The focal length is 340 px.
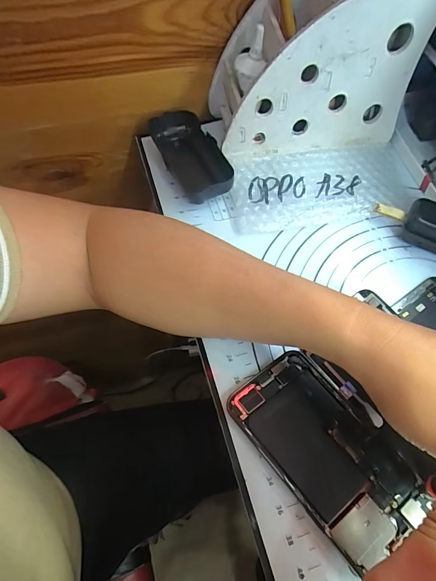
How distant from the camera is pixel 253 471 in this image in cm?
23.0

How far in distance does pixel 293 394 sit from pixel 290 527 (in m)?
0.092

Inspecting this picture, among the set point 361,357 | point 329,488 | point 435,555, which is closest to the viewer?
point 435,555

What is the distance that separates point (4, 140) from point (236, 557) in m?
0.915

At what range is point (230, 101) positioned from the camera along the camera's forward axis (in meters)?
0.362

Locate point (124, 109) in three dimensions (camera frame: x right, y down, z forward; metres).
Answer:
(-0.091, -0.176, 0.392)

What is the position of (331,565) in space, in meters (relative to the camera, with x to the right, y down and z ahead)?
(0.075, 0.183, 0.194)

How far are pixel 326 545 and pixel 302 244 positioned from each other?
0.817 feet

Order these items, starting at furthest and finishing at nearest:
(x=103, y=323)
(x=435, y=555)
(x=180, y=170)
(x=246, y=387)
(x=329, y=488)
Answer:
(x=103, y=323) > (x=180, y=170) > (x=246, y=387) > (x=329, y=488) > (x=435, y=555)

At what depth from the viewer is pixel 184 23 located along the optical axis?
13.56 inches

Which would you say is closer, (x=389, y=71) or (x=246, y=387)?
(x=246, y=387)

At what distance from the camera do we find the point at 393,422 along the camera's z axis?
0.562ft

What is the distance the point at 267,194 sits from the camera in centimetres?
34.7

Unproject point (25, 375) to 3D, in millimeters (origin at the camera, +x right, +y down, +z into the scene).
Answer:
(-337, 159, 632)

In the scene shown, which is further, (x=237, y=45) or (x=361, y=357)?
(x=237, y=45)

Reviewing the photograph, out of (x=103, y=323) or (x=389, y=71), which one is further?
(x=103, y=323)

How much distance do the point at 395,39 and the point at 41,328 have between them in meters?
0.676

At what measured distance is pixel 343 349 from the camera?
0.182 meters

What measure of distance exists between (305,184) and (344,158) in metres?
0.061

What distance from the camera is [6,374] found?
628 millimetres

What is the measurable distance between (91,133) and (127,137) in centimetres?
3.6

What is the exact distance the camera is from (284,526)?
0.210 meters

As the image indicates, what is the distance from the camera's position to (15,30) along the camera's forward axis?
327mm
